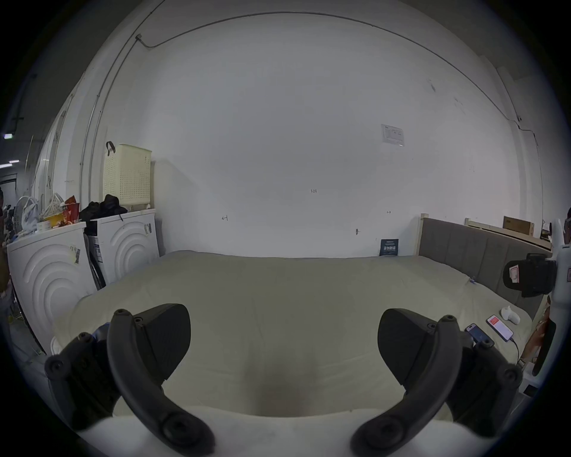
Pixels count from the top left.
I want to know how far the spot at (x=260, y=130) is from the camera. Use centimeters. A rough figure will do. 106 centimeters.
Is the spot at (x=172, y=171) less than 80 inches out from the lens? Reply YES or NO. YES.
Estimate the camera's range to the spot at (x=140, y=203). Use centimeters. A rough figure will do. 98 centimeters.
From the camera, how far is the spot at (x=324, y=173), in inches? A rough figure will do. 44 inches.
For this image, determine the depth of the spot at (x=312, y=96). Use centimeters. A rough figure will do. 100 centimeters.
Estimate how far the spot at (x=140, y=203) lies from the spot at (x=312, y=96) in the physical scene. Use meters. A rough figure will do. 1.56 meters.
